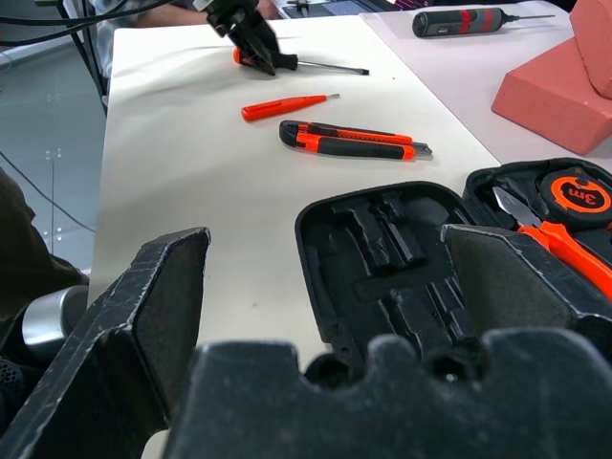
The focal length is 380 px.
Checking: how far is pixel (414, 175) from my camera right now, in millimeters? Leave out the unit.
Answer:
346
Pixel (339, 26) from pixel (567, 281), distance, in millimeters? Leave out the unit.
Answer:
604
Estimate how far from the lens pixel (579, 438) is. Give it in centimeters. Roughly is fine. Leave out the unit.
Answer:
4
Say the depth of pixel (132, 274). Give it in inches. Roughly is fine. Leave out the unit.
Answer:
3
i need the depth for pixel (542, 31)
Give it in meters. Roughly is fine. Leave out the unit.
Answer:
0.58
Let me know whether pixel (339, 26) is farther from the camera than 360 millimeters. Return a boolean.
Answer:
True
